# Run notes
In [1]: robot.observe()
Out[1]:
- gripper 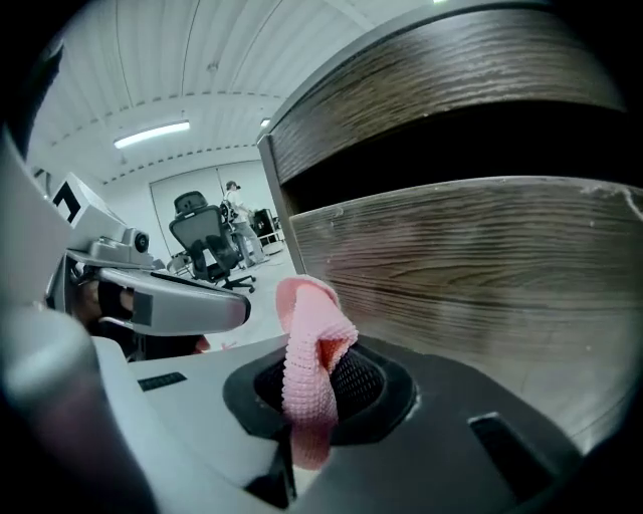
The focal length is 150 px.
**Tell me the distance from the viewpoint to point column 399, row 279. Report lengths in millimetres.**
Roughly 86 mm.

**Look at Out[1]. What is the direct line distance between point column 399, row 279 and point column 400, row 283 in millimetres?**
Roughly 4 mm.

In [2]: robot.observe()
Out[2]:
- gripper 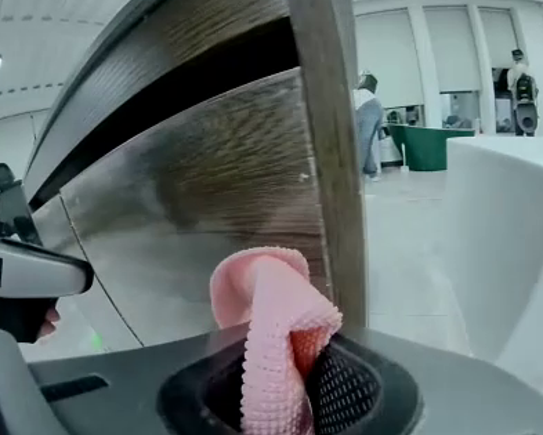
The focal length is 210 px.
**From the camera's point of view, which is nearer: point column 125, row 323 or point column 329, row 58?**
Point column 329, row 58.

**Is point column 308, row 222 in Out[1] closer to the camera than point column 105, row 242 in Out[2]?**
Yes.

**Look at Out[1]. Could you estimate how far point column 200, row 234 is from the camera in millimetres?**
Roughly 1172 mm.

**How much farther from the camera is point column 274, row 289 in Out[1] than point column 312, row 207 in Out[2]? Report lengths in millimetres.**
1441 mm.

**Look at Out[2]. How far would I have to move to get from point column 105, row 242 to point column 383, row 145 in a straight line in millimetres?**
Roughly 3242 mm.

